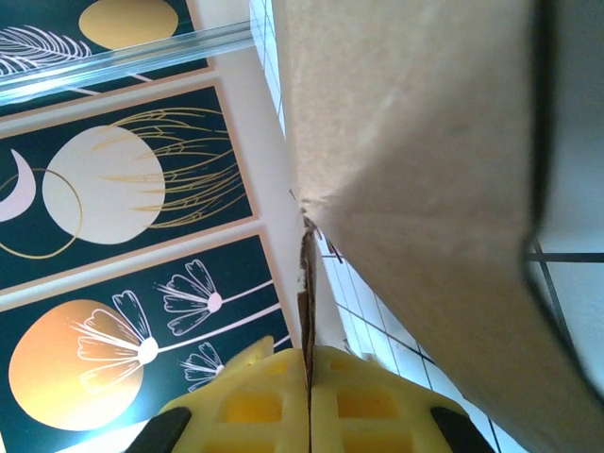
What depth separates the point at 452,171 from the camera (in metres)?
0.18

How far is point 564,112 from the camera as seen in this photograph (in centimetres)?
13.1

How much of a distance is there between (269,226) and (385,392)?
0.75 meters

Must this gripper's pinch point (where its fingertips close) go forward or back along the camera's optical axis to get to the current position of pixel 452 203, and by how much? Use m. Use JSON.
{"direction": "forward", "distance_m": 0.090}

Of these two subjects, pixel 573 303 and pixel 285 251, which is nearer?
pixel 573 303

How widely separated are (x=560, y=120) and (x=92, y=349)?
2.861 ft

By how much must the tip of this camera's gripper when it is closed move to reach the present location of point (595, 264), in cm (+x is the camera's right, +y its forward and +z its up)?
(10.7, 4.3, 2.2)

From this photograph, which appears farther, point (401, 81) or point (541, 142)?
point (401, 81)

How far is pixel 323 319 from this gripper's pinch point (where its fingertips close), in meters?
0.73

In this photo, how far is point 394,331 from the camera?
1.395 feet

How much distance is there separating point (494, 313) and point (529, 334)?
1.8 cm

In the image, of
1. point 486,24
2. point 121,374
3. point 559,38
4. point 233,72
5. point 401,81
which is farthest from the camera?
point 233,72

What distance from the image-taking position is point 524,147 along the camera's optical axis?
0.500 feet

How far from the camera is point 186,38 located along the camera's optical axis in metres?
0.80

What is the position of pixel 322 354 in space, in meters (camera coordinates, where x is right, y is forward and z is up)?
(0.005, 0.084, -0.028)

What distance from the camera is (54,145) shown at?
793mm

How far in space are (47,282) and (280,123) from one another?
59.4 centimetres

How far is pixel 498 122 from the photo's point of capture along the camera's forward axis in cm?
15.7

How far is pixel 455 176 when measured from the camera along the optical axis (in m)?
0.18

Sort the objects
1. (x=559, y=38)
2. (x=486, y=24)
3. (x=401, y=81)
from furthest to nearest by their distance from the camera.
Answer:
1. (x=401, y=81)
2. (x=486, y=24)
3. (x=559, y=38)

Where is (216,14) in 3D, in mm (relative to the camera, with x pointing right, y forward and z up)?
(-176, 766, 447)

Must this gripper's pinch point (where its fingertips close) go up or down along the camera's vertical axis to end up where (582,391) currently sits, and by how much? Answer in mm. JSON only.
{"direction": "down", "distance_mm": 37}

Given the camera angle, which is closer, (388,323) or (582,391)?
(582,391)

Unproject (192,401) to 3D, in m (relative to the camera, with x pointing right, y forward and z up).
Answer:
(-0.019, 0.065, -0.030)

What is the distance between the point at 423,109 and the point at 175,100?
0.77m

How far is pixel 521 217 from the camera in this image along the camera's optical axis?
0.545ft

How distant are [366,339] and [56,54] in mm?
807
